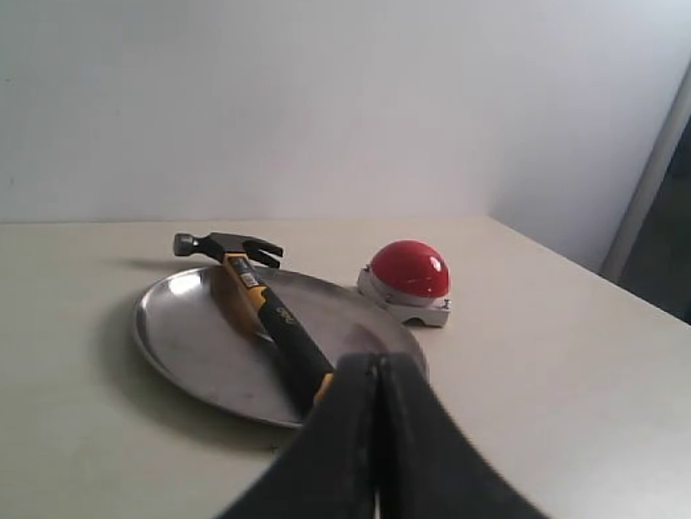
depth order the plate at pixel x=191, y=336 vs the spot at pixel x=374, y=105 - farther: the spot at pixel x=374, y=105
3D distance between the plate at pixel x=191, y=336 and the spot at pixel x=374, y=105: 44.7 cm
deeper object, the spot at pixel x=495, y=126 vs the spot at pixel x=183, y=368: the spot at pixel x=495, y=126
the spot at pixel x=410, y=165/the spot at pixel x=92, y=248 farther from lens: the spot at pixel x=410, y=165
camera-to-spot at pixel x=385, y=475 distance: 9.8 cm
